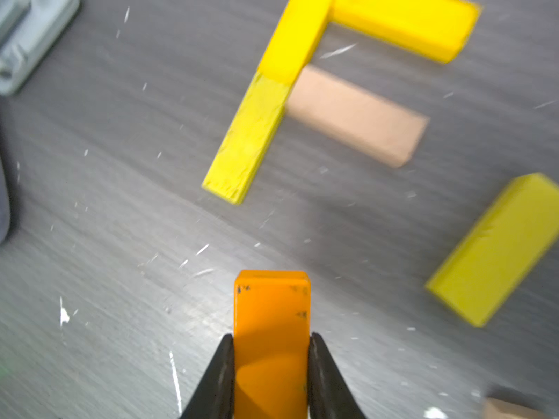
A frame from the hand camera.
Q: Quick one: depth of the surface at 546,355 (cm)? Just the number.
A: 14.2
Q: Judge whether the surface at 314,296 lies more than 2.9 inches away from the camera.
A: yes
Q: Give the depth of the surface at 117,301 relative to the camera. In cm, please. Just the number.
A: 18.3
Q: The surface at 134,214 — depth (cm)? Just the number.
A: 18.7
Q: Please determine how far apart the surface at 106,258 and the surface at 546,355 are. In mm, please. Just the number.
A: 306
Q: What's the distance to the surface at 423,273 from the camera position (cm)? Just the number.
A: 15.5
